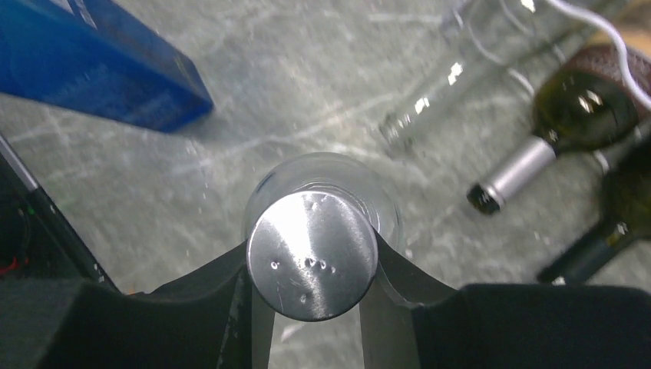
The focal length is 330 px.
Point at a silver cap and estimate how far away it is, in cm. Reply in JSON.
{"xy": [312, 242], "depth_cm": 8.3}
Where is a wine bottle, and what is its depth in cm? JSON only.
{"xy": [589, 113], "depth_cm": 24.7}
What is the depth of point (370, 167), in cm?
32.2
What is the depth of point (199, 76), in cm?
32.9
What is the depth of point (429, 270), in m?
0.319
